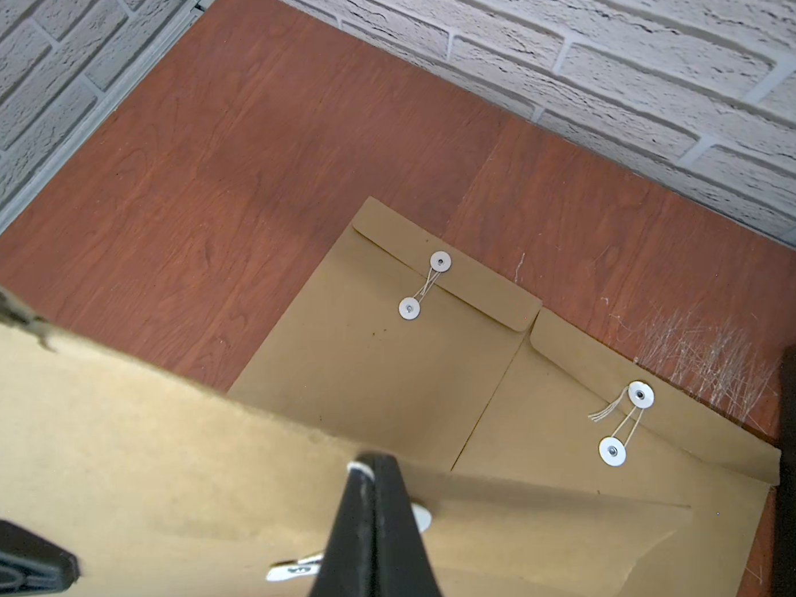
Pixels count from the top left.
Reading the image from left to right, which do you come to first, the white button at 408,307 or the white disc at 641,395?
Answer:
The white button
If I tell a helper to swap the white disc at 641,395 with the white button at 408,307, in which direction would they carry the white button at 408,307 across the image, right or left?
Answer:
Right
